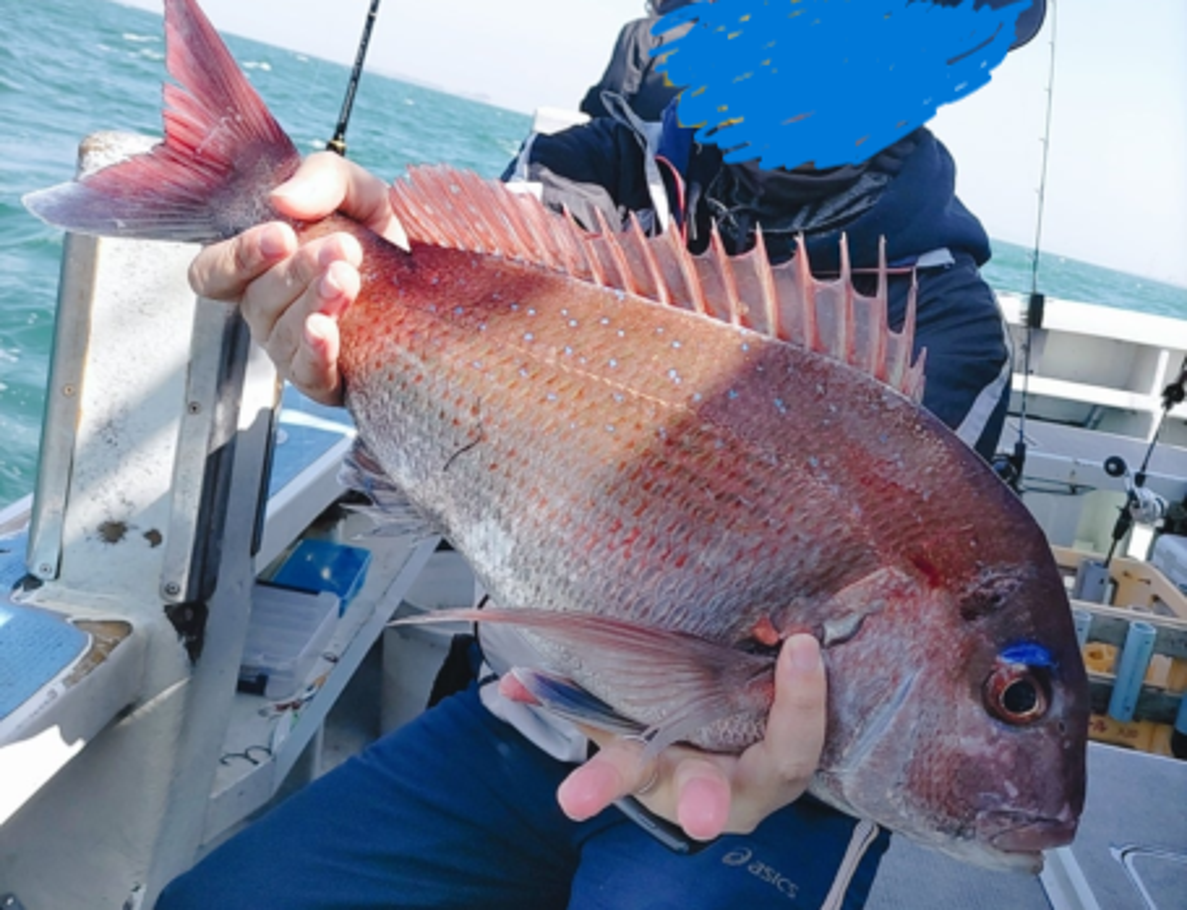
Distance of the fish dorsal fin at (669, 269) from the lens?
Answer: Approx. 832 millimeters.
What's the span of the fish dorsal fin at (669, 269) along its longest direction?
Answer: Approx. 292 millimeters.
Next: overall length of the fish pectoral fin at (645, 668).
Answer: Approx. 182 millimeters.
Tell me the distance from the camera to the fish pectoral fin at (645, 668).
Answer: Approx. 756 millimeters.
